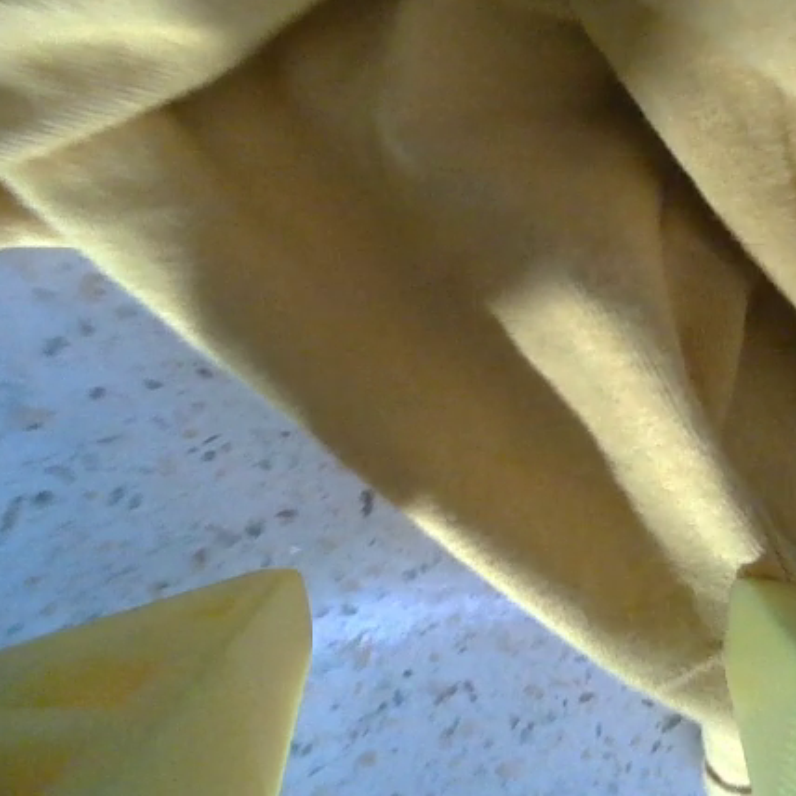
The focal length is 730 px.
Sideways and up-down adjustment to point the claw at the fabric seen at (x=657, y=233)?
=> Translate 1.6 cm right and 4.7 cm up.
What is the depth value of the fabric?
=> I'd say 8.4 cm.
